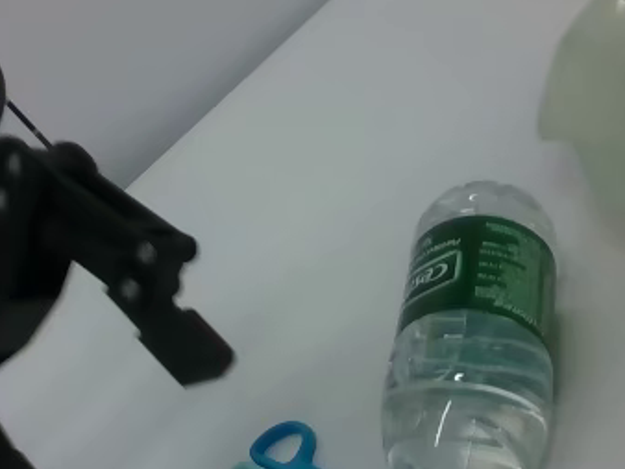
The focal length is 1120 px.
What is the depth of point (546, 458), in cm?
40.4
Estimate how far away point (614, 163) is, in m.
0.43
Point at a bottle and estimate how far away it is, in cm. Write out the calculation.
Location: (466, 396)
Edges: (388, 384), (552, 407)
Span in pixels = √((552 − 388)² + (407 − 384)²) = 166 px
Physical span ≈ 5.7 cm
Depth = focal length × physical span ÷ span in pixels = 1120 × 5.7 ÷ 166 = 38.5 cm
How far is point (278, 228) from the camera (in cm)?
65.4
